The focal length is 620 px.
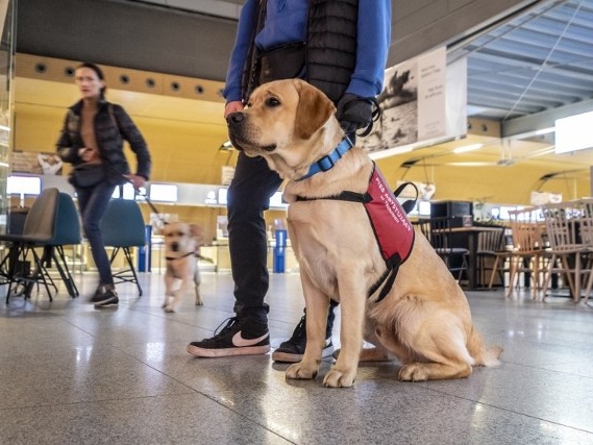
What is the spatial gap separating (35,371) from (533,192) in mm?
25889

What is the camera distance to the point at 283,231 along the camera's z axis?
1932cm

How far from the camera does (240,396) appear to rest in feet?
5.92

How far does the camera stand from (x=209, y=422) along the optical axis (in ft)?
4.92

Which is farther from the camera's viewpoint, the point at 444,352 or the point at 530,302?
the point at 530,302

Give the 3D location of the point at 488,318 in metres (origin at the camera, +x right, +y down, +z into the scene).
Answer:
(1.47, 0.73, 4.71)

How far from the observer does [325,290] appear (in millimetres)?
2134

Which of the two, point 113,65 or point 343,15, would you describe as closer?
point 343,15

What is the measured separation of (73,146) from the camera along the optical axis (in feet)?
17.6

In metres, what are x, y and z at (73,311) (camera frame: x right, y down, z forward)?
(-1.73, 0.69, 4.80)

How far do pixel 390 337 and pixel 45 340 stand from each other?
5.90ft

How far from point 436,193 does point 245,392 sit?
22.7 m

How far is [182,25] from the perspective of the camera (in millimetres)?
13329

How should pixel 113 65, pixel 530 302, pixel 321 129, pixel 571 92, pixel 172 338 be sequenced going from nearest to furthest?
1. pixel 321 129
2. pixel 172 338
3. pixel 530 302
4. pixel 113 65
5. pixel 571 92

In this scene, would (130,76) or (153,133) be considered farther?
(153,133)

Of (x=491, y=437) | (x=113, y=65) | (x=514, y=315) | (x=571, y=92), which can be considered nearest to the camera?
(x=491, y=437)

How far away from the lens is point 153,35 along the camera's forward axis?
1331 centimetres

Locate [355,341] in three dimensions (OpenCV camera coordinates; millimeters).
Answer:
(193, 387, 2006)

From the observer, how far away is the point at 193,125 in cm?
1824

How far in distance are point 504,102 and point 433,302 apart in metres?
17.2

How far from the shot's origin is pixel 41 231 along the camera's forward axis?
5977mm

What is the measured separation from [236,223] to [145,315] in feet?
7.14

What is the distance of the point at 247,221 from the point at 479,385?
3.83ft
